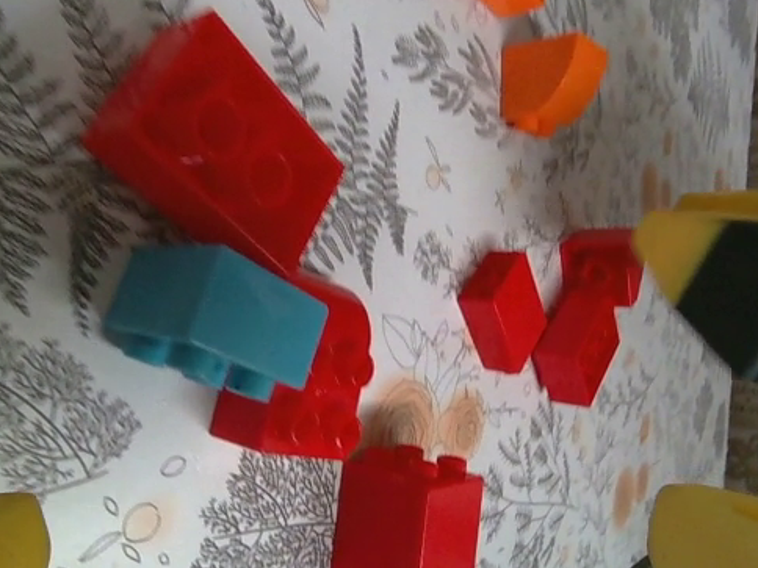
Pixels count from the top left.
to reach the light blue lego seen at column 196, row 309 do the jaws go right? No.
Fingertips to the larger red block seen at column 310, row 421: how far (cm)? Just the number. 4.9
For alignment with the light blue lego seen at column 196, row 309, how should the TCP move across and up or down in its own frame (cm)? 2.7 to the left and 2.2 up
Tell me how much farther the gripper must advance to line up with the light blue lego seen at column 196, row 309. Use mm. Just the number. 27
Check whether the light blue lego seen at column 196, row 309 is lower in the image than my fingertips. No.
